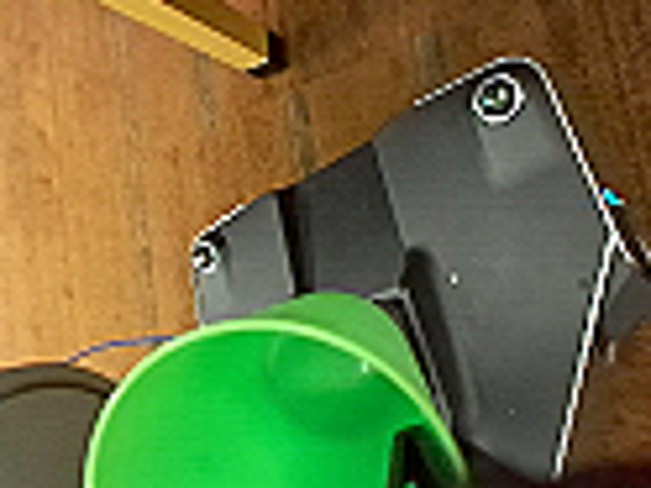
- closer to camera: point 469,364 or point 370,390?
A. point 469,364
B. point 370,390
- B.
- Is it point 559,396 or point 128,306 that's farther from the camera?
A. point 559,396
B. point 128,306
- B.
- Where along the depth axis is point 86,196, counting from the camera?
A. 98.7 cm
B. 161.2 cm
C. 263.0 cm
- B.
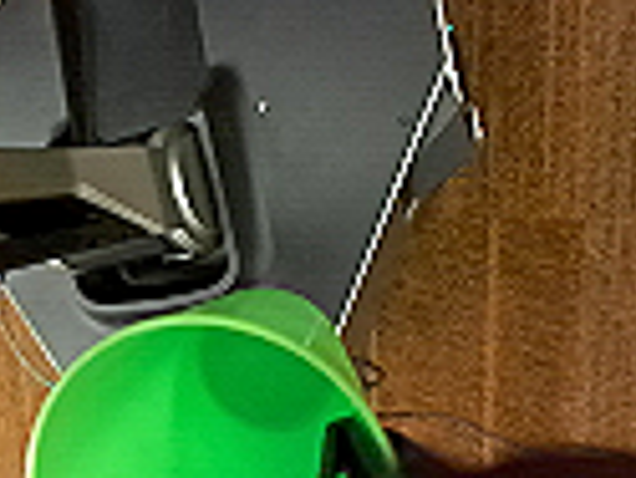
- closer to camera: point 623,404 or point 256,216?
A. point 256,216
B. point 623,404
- A.
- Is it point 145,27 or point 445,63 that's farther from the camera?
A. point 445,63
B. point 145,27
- B.
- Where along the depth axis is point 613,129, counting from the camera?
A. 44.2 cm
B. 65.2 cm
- B.
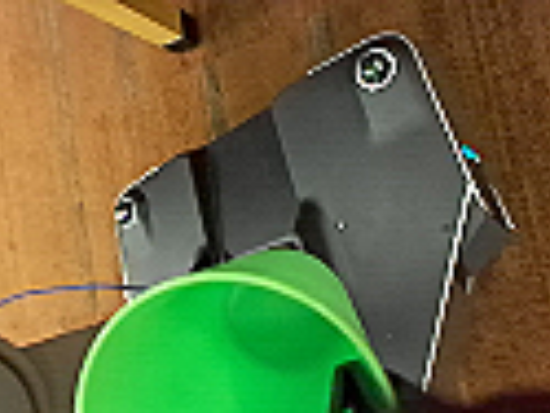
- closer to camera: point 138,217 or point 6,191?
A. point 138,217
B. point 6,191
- A.
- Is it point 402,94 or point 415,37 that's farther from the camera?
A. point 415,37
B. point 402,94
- A.
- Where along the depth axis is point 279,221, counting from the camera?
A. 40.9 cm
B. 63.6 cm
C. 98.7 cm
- B.
